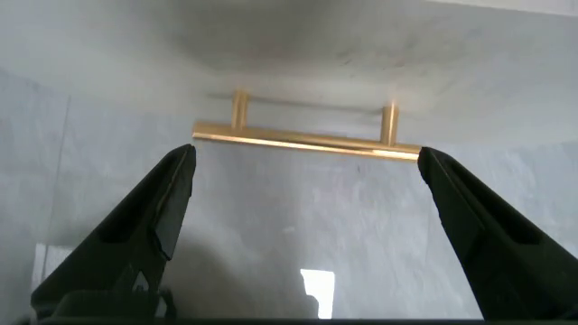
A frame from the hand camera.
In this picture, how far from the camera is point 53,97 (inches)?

25.1in

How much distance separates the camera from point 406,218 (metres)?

0.618m

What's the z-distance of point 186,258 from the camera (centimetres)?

63.0cm

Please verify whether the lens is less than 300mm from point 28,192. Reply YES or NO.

NO

